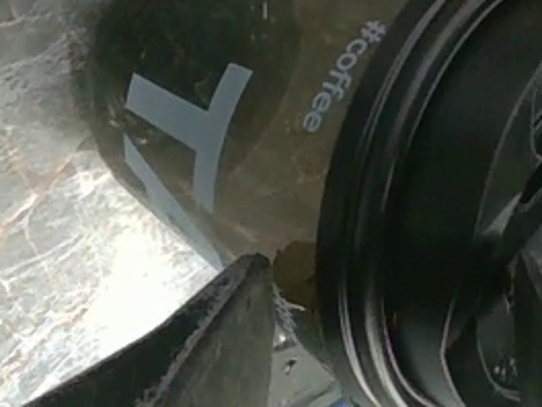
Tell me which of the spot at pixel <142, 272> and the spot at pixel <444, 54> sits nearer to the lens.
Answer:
spot at pixel <444, 54>
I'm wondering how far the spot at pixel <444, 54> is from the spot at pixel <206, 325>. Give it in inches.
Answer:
2.1
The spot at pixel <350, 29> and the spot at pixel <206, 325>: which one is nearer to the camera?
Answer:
spot at pixel <206, 325>
